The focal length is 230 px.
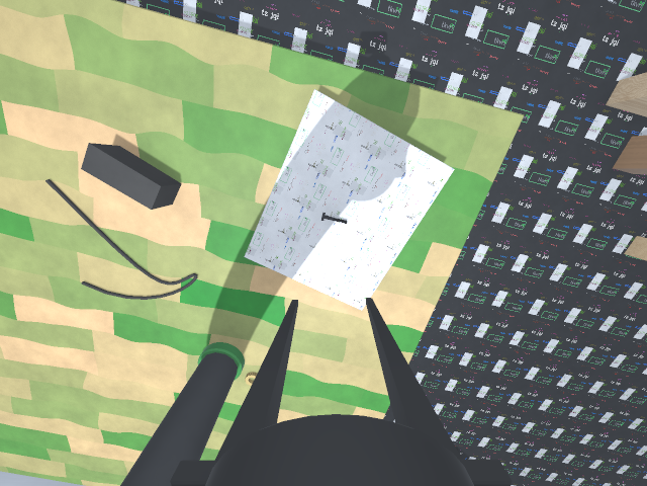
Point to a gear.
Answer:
(250, 376)

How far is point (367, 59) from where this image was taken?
39.40 inches

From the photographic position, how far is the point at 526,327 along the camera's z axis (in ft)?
4.65

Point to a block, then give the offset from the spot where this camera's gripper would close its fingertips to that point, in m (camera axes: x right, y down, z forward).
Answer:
[130,175], offset (-0.276, -0.139, 0.141)

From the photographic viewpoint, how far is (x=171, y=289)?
435mm

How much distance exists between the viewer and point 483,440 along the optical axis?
5.728 ft

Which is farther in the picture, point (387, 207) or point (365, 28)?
point (365, 28)

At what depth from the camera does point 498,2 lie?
93.0 centimetres

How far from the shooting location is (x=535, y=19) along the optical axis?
3.100ft

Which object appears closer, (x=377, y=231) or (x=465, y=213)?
(x=377, y=231)

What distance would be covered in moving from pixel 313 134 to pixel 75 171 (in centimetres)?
39.3

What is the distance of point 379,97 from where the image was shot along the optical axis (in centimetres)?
32.8

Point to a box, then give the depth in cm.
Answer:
[348,188], 32.1 cm

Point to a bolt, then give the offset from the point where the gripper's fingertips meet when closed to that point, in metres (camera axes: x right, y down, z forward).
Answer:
(333,219), offset (0.007, -0.079, 0.145)

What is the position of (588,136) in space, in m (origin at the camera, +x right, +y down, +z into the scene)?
(1.237, -0.497, 1.076)

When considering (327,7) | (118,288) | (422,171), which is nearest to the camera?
(422,171)

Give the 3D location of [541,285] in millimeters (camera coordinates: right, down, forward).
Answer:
(1250, 241, 1323)

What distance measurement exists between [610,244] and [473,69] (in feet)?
3.91

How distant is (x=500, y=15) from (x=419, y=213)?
1.23 meters

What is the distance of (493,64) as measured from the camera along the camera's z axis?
99.6 centimetres

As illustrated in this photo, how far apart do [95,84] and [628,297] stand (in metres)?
2.38
